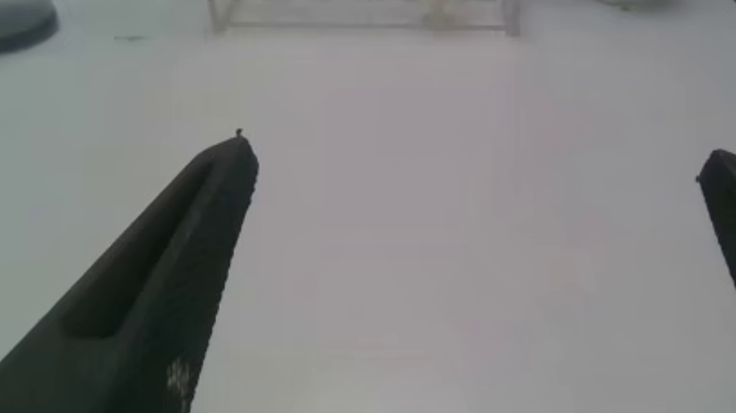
Q: What depth would a depth sensor at the camera report for the spot at column 417, row 125?
A: 36.7 cm
Q: Judging by depth only, is the spot at column 484, row 332 nearer to the viewer than the spot at column 711, row 48? Reply YES or NO.
A: YES
Q: How far away from the viewer does the spot at column 125, row 399 sit?
A: 7.6 cm
Q: Would you say the spot at column 513, row 169 is behind the spot at column 196, row 98, depth-wise, from the camera's view? Reply YES or NO.
A: NO
Q: Quick one: depth of the spot at column 446, row 163?
A: 34.0 cm
